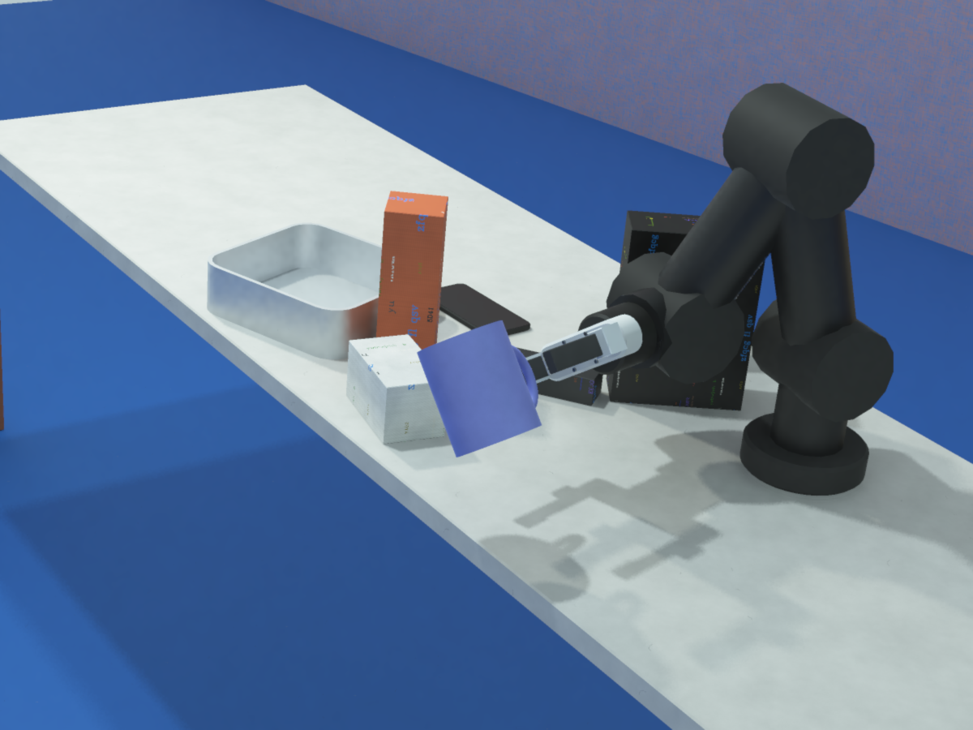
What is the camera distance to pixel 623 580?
1.822 metres

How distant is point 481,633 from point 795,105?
1.502 m

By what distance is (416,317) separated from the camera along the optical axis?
2.173 meters

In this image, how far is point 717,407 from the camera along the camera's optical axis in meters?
2.187

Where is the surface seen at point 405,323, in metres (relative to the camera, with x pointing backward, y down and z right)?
(-2.177, -0.050, -0.096)

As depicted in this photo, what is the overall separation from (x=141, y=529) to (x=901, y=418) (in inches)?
66.73

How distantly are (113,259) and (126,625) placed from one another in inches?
31.84

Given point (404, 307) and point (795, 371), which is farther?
point (404, 307)

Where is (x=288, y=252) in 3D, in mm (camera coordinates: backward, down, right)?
(-2438, -150, -265)

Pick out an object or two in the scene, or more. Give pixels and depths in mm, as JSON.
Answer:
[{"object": "bin", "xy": [303, 274], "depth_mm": 2444}, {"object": "mug", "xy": [481, 388], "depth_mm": 1760}]

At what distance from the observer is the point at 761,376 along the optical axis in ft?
7.487

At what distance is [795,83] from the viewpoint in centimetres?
522.0

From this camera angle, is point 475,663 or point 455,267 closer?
point 455,267

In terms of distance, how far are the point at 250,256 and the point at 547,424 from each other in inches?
19.90

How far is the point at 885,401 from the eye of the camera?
13.413 feet

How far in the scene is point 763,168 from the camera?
1844 millimetres

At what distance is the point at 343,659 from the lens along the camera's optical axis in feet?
9.897
